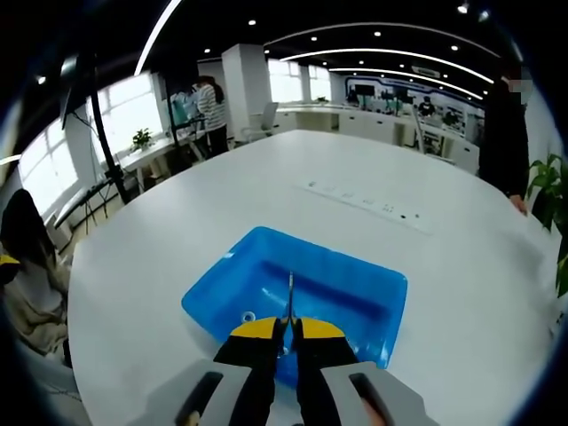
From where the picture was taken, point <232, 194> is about thirty-nine centimetres away.
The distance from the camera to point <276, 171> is forty-seven centimetres.
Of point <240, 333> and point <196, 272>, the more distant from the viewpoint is point <196, 272>.
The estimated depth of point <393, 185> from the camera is thirty-eight centimetres.
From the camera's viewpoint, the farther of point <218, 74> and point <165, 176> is point <218, 74>.
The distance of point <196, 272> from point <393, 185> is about forty-three centimetres.
